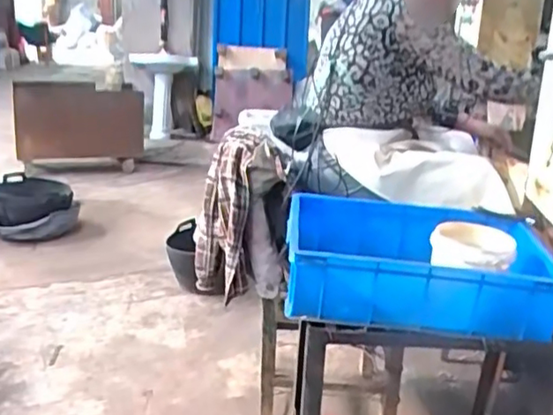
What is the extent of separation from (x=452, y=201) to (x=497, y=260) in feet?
1.209

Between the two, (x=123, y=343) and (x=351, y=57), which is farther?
(x=123, y=343)

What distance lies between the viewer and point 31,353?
239.7 cm

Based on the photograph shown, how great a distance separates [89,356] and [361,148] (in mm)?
1425

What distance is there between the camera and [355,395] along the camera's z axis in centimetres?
194.6

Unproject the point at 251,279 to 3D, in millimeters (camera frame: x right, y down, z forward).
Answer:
(-69, 200, 1702)

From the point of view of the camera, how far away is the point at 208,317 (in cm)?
271.3

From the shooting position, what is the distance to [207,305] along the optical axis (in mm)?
2846

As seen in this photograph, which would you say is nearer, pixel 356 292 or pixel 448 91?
pixel 356 292

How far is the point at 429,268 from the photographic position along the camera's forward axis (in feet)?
3.741

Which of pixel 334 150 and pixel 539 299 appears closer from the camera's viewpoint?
pixel 539 299

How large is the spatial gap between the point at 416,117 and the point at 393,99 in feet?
0.575

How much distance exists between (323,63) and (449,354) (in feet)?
4.418

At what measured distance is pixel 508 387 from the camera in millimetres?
1951

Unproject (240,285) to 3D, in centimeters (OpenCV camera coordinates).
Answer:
(-9.8, 21.2, 166.0)

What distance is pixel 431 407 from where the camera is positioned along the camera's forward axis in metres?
2.030

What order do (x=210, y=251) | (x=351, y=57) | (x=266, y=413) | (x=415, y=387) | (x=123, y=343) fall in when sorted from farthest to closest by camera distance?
(x=123, y=343) → (x=415, y=387) → (x=266, y=413) → (x=210, y=251) → (x=351, y=57)

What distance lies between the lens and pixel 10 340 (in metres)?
2.455

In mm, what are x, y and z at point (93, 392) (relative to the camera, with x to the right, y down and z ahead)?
(-648, 653, 2149)

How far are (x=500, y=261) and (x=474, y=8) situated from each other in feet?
3.822

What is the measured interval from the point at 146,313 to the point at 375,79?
5.520ft

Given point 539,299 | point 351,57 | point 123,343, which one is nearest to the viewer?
point 539,299

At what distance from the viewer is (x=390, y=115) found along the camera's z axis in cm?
155.0
